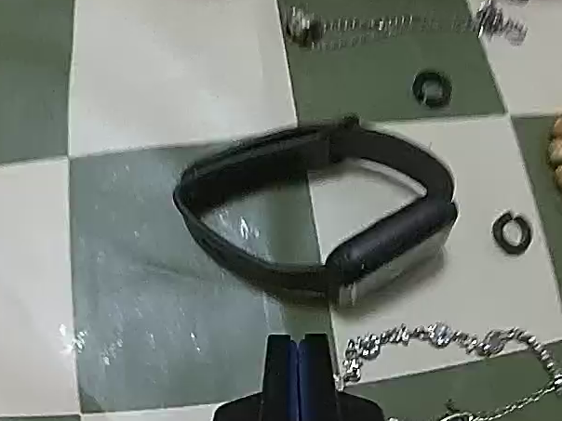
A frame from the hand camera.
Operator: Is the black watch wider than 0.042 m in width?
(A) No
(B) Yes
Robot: B
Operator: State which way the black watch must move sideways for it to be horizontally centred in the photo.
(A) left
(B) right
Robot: A
